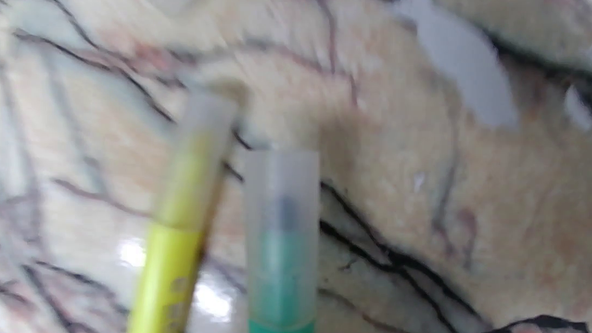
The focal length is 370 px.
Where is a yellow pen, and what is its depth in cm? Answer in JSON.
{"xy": [184, 202], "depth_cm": 9.1}
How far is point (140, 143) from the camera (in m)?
0.102
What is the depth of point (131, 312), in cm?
10.9
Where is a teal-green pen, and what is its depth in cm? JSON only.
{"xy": [282, 182], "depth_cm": 6.7}
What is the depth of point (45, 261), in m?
0.111
